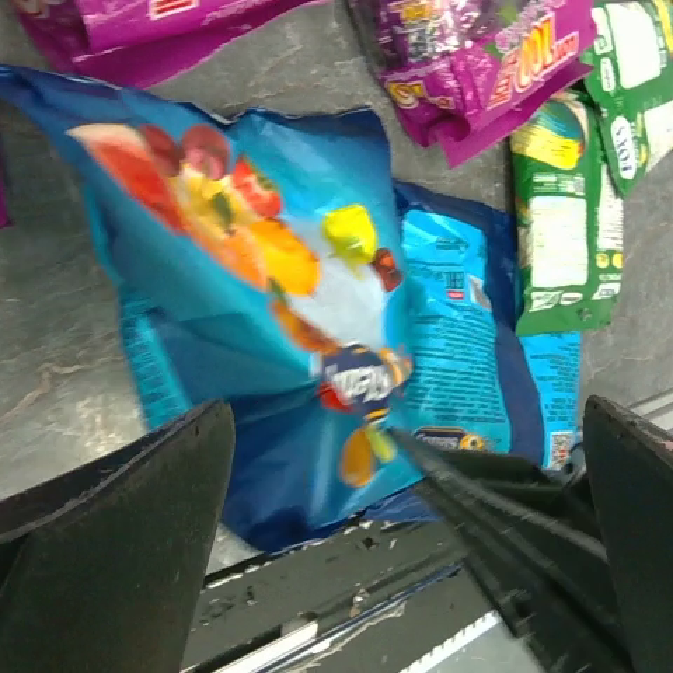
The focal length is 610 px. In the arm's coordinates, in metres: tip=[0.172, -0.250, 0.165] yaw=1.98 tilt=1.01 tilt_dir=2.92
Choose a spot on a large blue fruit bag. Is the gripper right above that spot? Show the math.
Large blue fruit bag: pixel (244, 225)
Going straight down, the gripper lands at: (272, 379)
Offset right in the picture: about 0.008 m, after correcting for the viewing angle (in raw pixels, the point is left of the landing spot)
Offset up in the picture: about 0.050 m
Picture right, in the arm's axes = (cos(yaw), sin(yaw)) = (cos(1.98), sin(1.98)) = (-0.398, 0.917)
Picture up, in the arm's axes = (-sin(yaw), cos(yaw)) = (-0.917, -0.398)
Move = offset right * picture right + offset up * picture up = 0.008 * (-0.398, 0.917) + 0.050 * (-0.917, -0.398) = (-0.049, -0.013) m
Goal = tip + move = (0.172, -0.250) + (-0.049, -0.013) = (0.123, -0.263) m
Distance to move = sqrt((-0.049)^2 + (-0.013)^2) = 0.051 m
Lined up (within 0.02 m)? 0.051 >= 0.02, so no
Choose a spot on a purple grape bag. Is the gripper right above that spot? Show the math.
Purple grape bag: pixel (471, 56)
Going straight down, the gripper lands at: (272, 379)
Offset right in the picture: about 0.131 m
Offset up in the picture: about 0.135 m
Picture right, in the arm's axes = (cos(yaw), sin(yaw)) = (cos(1.98), sin(1.98)) = (-0.398, 0.917)
Picture up, in the arm's axes = (-sin(yaw), cos(yaw)) = (-0.917, -0.398)
Move = offset right * picture right + offset up * picture up = 0.131 * (-0.398, 0.917) + 0.135 * (-0.917, -0.398) = (-0.176, 0.066) m
Goal = tip + move = (0.172, -0.250) + (-0.176, 0.066) = (-0.004, -0.184) m
Distance to move = sqrt((-0.176)^2 + 0.066^2) = 0.188 m
Lined up (within 0.02 m)? 0.188 >= 0.02, so no
